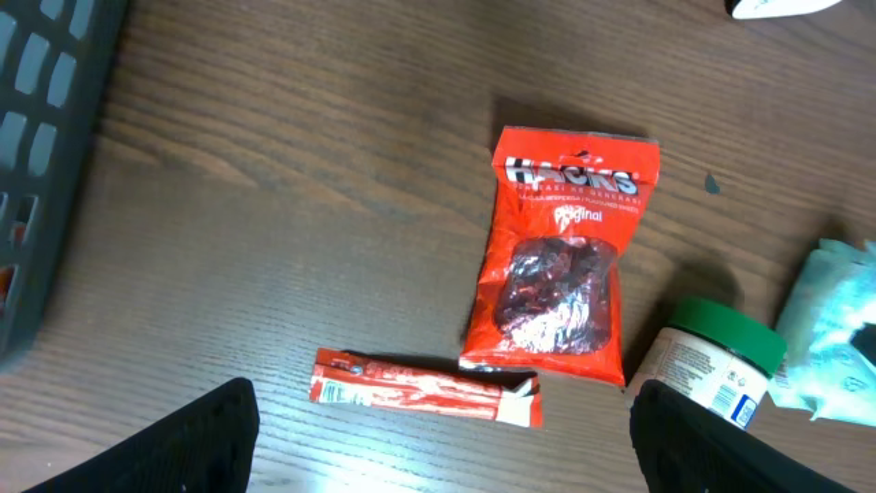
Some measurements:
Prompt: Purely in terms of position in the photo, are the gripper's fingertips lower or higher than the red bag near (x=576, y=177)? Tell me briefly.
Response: In the photo, the gripper's fingertips appear lower than the red bag near (x=576, y=177).

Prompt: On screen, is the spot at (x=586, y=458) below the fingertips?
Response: Yes.

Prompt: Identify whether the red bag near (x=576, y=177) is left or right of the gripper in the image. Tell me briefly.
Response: Right, that's it.

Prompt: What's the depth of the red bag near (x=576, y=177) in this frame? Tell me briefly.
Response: Depth: 27.8 centimetres.

